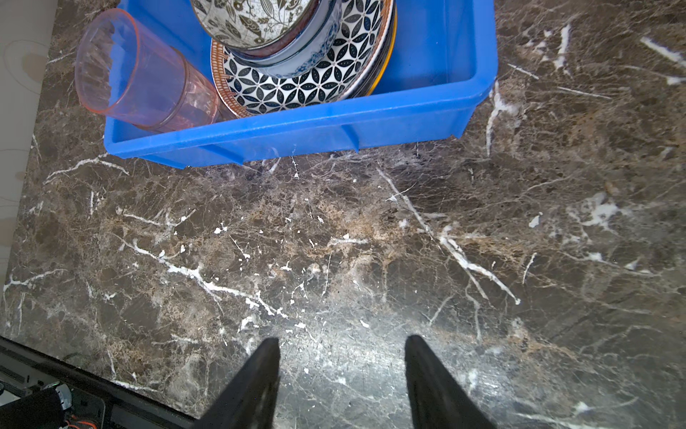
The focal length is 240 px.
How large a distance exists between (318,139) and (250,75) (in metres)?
0.127

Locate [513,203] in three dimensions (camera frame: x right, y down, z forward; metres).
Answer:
(0.154, -0.007, 0.218)

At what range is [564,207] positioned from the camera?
0.675 feet

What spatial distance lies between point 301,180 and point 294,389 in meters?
0.218

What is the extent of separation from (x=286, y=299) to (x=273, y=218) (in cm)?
9.1

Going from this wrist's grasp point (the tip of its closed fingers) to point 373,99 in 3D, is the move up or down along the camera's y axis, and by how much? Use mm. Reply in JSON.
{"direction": "up", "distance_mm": 123}

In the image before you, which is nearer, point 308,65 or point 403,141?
point 308,65

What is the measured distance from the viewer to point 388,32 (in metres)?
0.211

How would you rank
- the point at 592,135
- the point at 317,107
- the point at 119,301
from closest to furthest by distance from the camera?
the point at 317,107
the point at 592,135
the point at 119,301

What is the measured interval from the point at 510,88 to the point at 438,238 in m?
0.150

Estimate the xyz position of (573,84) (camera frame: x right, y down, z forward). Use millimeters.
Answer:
(205, -107, 213)

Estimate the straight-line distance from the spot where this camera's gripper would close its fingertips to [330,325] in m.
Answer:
0.175

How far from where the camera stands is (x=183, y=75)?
9.03 inches

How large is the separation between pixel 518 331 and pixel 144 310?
457mm

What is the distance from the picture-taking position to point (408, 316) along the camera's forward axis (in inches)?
9.25

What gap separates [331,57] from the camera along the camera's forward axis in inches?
9.93

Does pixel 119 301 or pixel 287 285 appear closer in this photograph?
pixel 287 285

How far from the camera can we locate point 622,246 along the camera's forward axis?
192 mm

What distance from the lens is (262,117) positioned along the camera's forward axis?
19.1cm

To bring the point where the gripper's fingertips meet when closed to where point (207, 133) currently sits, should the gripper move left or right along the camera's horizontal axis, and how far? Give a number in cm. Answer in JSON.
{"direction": "left", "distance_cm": 11.7}

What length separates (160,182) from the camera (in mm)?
359

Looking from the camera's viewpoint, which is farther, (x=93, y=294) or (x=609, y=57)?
(x=93, y=294)

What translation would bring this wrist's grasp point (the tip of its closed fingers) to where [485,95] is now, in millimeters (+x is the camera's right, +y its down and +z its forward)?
(90, -119, 56)

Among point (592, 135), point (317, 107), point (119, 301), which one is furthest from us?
point (119, 301)

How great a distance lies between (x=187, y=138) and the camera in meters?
0.214

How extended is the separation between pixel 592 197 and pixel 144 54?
385 mm

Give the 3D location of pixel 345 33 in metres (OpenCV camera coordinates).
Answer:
(0.003, -0.175, 0.250)
